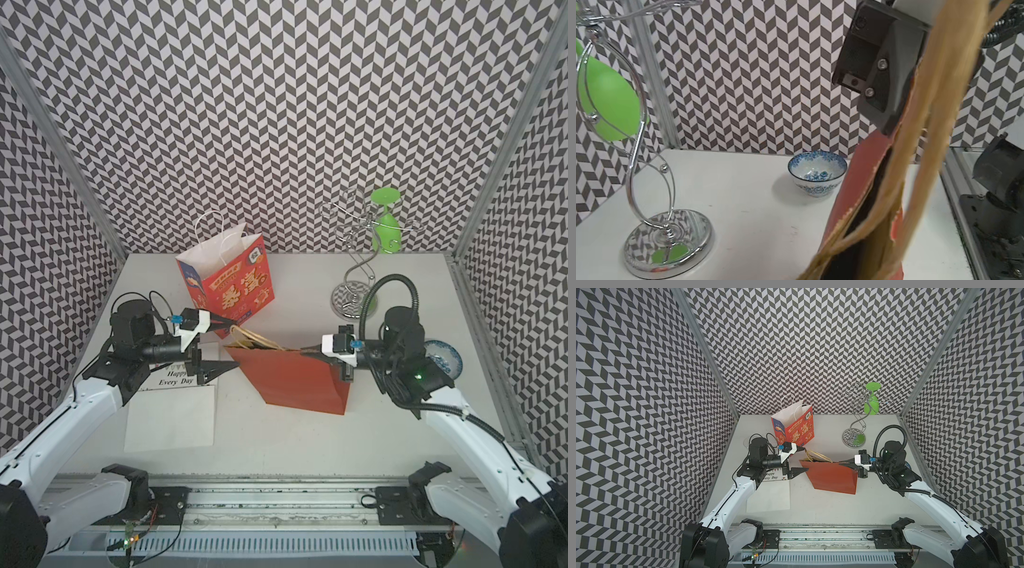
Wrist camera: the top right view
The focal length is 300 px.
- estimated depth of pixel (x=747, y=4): 0.697 m.
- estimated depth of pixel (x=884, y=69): 0.223 m.
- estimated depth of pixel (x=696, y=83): 0.784 m.
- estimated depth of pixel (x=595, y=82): 0.412 m.
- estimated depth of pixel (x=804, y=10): 0.686 m.
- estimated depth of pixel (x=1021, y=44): 0.658 m.
